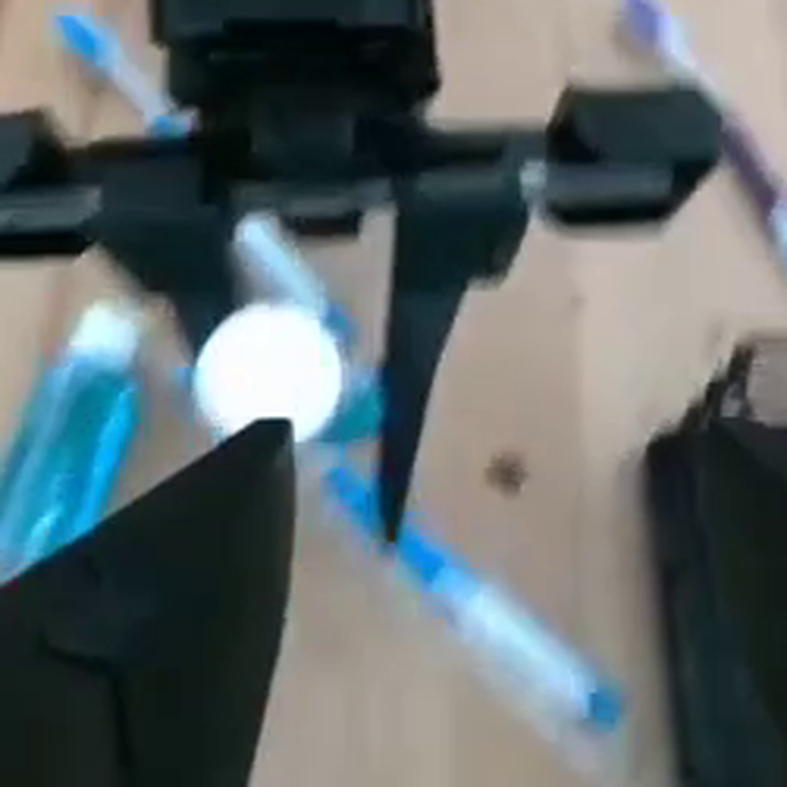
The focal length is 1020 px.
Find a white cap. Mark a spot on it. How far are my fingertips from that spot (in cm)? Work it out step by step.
Where the fingertips would meet: at (499, 456), depth ≈ 10.9 cm
White cap: at (274, 362), depth ≈ 15.3 cm
Forward = object depth - fingertip depth = 15.3 - 10.9 = 4.4 cm
Right of the fingertips ≈ -3.0 cm
Down from the fingertips ≈ -0.7 cm
Straight-line distance = √(forward² + right² + down²) = √(4.4² + (-3.0)² + (-0.7)²) = 5.4 cm
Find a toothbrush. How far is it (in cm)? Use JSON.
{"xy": [656, 32], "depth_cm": 41.5}
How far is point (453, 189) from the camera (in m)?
0.21
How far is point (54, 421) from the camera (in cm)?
33.0
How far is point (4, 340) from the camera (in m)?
0.36
